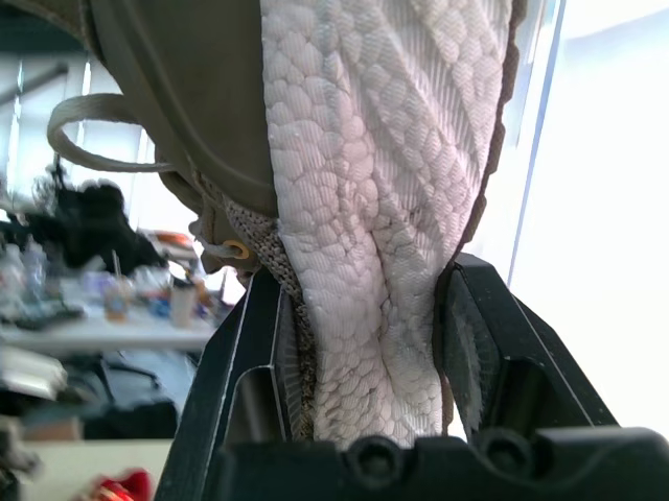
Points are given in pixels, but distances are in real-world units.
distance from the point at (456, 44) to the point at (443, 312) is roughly 2.0 in
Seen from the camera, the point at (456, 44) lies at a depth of 2.6 in.
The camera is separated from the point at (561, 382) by 2.4 in.
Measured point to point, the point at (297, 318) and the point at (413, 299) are 0.9 in apart.
